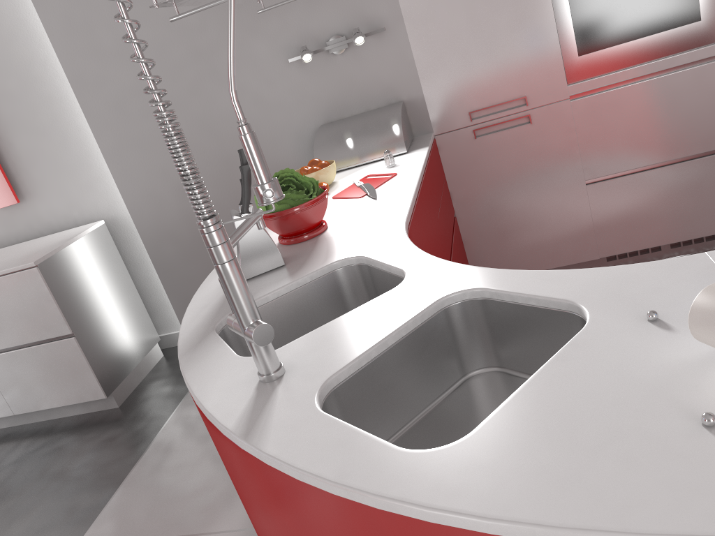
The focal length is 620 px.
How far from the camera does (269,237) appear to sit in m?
1.66

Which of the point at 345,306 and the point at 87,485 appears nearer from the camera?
the point at 345,306

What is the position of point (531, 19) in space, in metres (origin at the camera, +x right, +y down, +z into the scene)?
(0.72, -1.03, 2.57)

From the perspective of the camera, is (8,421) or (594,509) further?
(8,421)

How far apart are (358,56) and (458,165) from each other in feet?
2.19

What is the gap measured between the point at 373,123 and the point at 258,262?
1213mm

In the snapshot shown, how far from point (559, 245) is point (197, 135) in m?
1.83

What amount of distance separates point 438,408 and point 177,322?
2861 millimetres

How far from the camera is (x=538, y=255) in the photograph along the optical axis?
117 inches

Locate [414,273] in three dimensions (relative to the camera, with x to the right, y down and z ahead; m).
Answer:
(0.12, 0.01, 1.36)

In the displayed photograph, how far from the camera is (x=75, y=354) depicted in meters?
3.11

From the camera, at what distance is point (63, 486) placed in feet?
8.91

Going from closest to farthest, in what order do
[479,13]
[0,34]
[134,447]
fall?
[479,13] → [134,447] → [0,34]

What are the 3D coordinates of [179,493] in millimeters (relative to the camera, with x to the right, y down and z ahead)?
(-690, 874, 2405)

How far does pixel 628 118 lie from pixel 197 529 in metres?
2.38

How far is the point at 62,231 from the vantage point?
3.55 meters

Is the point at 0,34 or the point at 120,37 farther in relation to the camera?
the point at 0,34

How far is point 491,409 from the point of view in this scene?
114cm

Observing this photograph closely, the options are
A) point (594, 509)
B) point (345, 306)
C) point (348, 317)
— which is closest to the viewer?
point (594, 509)

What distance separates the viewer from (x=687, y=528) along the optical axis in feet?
1.91

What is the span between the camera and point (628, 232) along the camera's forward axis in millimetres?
2857

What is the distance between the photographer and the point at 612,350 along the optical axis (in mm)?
876

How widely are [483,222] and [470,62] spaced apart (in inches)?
28.9
